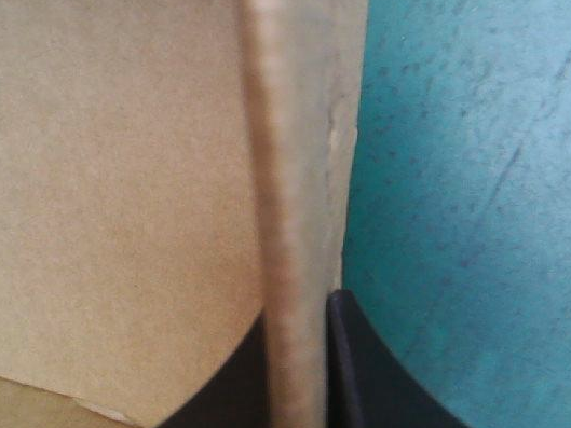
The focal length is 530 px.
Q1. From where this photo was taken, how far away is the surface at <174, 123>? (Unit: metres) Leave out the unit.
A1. 0.154

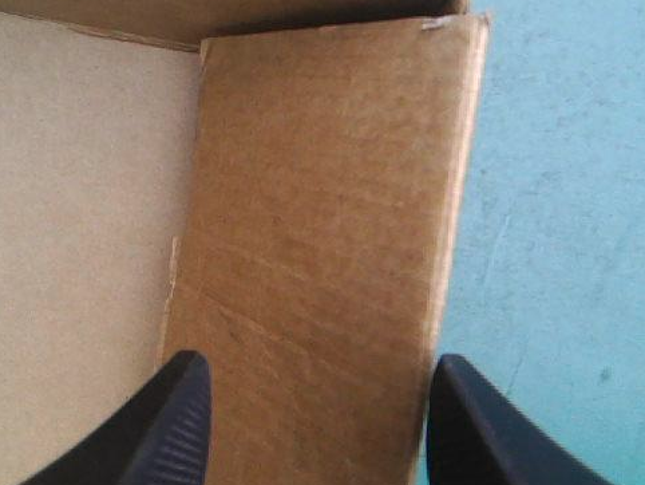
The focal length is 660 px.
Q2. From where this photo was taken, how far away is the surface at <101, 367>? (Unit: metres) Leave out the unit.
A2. 0.228

